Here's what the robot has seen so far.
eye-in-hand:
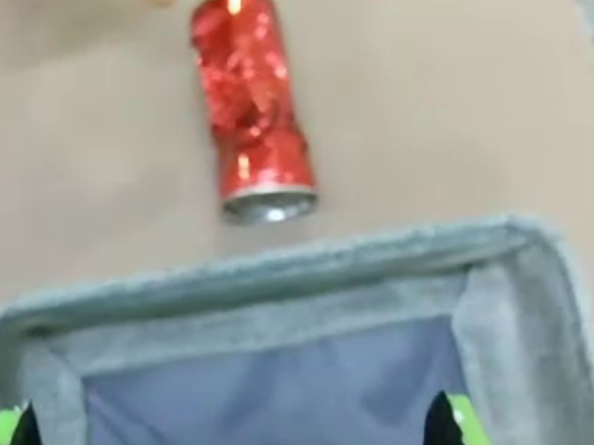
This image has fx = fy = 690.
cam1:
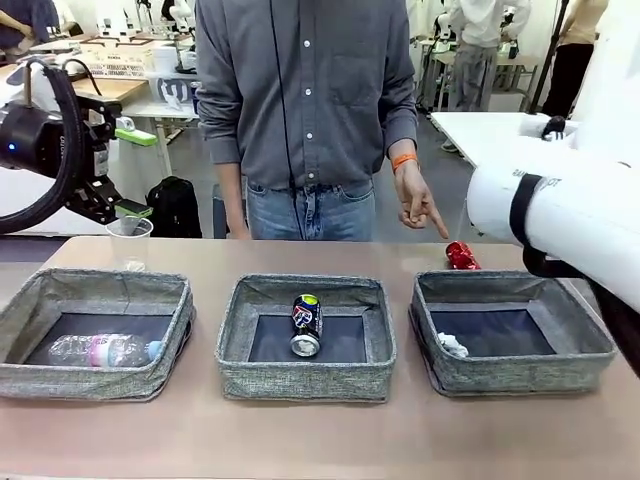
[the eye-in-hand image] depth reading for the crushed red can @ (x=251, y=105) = 0.36m
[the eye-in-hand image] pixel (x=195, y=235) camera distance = 0.39m
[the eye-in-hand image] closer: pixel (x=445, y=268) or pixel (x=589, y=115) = Pixel (x=445, y=268)
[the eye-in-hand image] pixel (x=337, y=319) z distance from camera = 0.37m
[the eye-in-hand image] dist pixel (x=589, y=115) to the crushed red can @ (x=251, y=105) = 0.23m
